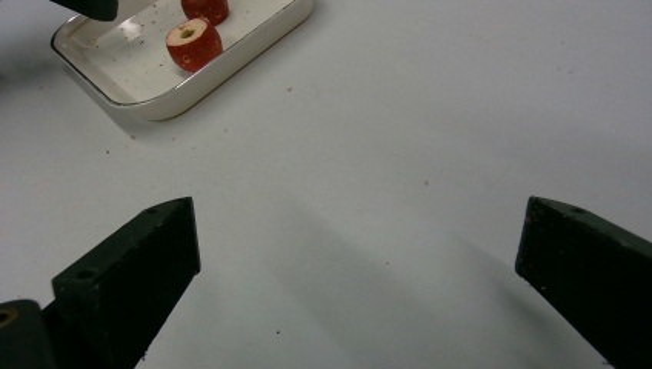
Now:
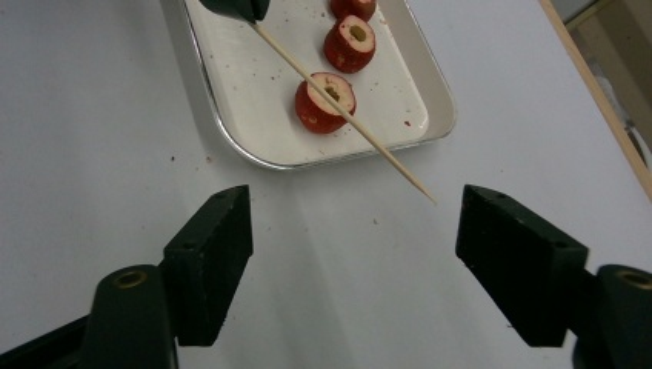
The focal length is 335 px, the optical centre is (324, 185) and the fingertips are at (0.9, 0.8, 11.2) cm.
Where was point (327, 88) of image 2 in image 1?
[183, 33]
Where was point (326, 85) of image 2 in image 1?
[182, 31]
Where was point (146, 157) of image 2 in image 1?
[89, 162]
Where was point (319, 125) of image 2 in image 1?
[195, 61]
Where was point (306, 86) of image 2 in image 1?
[166, 42]
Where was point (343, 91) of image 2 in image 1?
[195, 24]
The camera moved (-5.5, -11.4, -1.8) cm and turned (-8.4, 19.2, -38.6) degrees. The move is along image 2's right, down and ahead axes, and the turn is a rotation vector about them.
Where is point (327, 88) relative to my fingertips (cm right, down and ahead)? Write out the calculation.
Match in image 1: (183, 33)
Lens distortion: small
With the camera's turn undone = (183, 33) rotated by (8.4, -19.2, 38.6) degrees = (205, -176)
Disparity in y = -176 − 88 = -264 px
Pixels from centre = -176 − 185 = -361 px
Depth = (focal length × move down − pixels from centre × move ahead) / disparity = (335 × (-11.4) − (-361) × (-1.8)) / (-264) = (-3819 − 649.8) / (-264) = -4468.8 / (-264) = 16.9 cm
Right of the camera = (x − centre x) × depth / focal length = (327 − 324) × 16.9 / 335 = 0.2 cm
Down from the camera = (y − centre y) × depth / focal length = (88 − 185) × 16.9 / 335 = -4.9 cm
From the fingertips = (right, down, depth) − fingertips = (0.2, -4.9, 16.9) − (0.9, 0.8, 11.2) = (-0.7, -5.7, 5.7) cm
Between the fingers? no
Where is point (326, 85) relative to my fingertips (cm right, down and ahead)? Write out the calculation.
Match in image 1: (182, 31)
Lens distortion: small
With the camera's turn undone = (182, 31) rotated by (8.4, -19.2, 38.6) degrees = (205, -179)
Disparity in y = -179 − 85 = -264 px
Pixels from centre = -179 − 185 = -364 px
Depth = (focal length × move down − pixels from centre × move ahead) / disparity = (335 × (-11.4) − (-364) × (-1.8)) / (-264) = (-3819 − 655.2) / (-264) = -4474.2 / (-264) = 16.9 cm
Right of the camera = (x − centre x) × depth / focal length = (326 − 324) × 16.9 / 335 = 0.1 cm
Down from the camera = (y − centre y) × depth / focal length = (85 − 185) × 16.9 / 335 = -5.0 cm
From the fingertips = (right, down, depth) − fingertips = (0.1, -5.0, 16.9) − (0.9, 0.8, 11.2) = (-0.8, -5.8, 5.7) cm
Between the fingers? no
